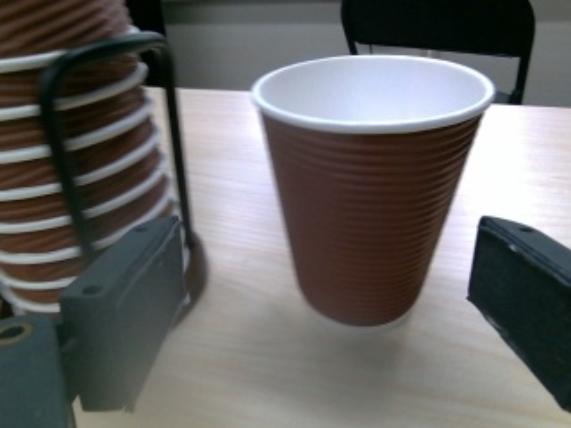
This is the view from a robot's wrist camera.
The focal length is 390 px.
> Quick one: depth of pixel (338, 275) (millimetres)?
Approx. 161 mm.
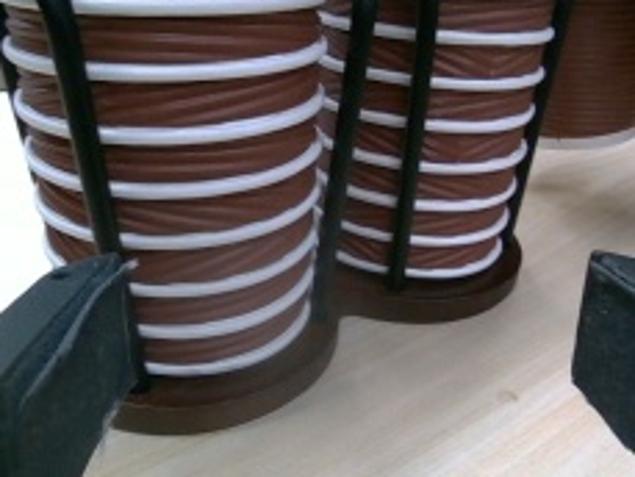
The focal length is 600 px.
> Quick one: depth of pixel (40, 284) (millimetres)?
Approx. 86 mm.
